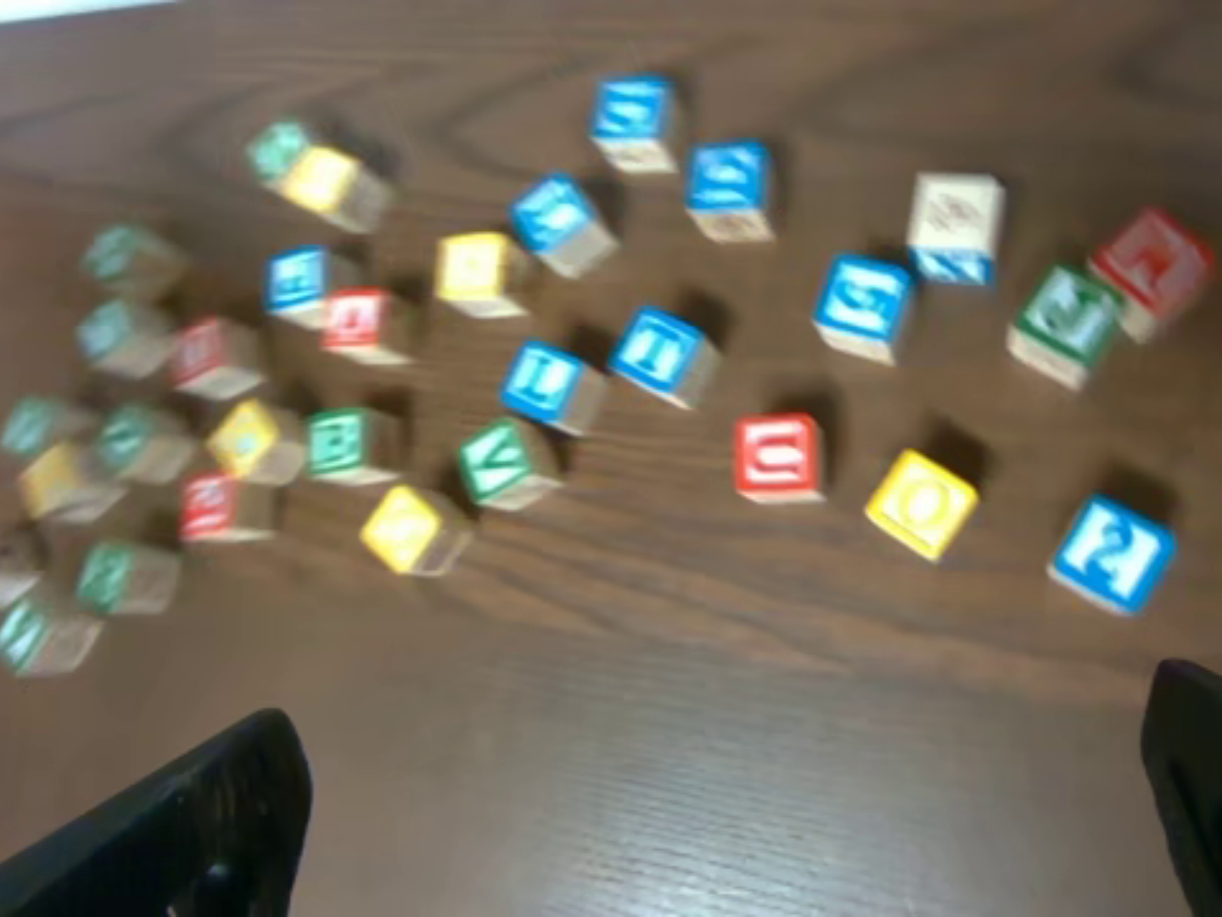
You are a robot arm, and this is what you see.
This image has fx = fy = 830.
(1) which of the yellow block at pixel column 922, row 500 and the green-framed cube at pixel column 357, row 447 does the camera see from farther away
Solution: the green-framed cube
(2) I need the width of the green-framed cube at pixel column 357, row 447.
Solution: 4.0 cm
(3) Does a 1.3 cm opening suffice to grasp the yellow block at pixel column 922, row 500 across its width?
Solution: nope
